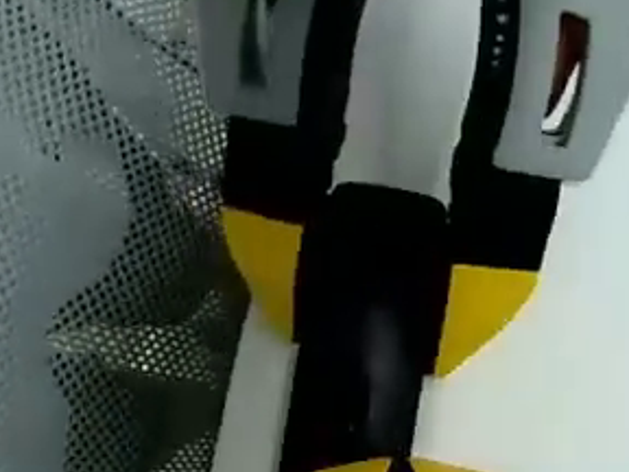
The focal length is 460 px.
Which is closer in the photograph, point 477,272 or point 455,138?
point 477,272

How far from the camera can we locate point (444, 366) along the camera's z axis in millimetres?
122

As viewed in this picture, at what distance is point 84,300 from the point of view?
156 millimetres

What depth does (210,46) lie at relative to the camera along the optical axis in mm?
93

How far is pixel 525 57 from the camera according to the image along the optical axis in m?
0.07

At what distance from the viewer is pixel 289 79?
91 millimetres

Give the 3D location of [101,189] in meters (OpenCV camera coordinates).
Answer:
(-0.083, -0.018, 0.163)

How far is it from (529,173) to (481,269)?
2.5 centimetres

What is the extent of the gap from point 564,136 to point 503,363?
3.04 inches

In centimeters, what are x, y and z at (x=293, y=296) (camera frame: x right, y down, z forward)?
(-0.6, 1.6, 12.4)

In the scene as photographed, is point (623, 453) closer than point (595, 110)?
No

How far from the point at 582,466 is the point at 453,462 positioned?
0.136 ft

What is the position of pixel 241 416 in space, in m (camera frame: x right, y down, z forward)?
(-0.026, 0.059, 0.145)

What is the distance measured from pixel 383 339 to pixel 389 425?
0.081ft

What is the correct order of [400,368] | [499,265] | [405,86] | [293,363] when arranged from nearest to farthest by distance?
[499,265], [400,368], [293,363], [405,86]

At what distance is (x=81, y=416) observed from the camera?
0.486ft

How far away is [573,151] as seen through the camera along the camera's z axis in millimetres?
80

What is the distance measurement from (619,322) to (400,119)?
0.10m

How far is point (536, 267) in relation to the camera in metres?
0.09

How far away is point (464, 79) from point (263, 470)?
158 mm

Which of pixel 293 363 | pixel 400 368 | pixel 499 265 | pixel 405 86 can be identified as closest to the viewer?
pixel 499 265

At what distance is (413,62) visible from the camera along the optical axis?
0.17 m

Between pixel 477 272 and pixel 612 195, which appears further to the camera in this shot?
pixel 612 195
